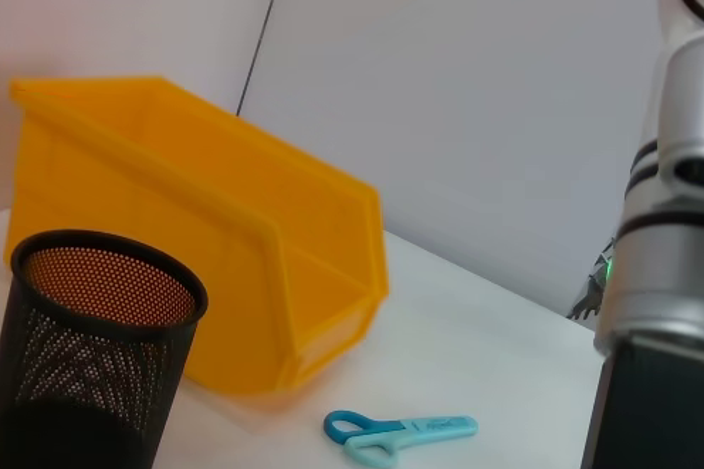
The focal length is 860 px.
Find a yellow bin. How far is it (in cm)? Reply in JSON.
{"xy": [134, 158], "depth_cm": 47.2}
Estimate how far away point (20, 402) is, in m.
0.368
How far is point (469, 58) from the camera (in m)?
0.839
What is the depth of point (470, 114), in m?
0.856
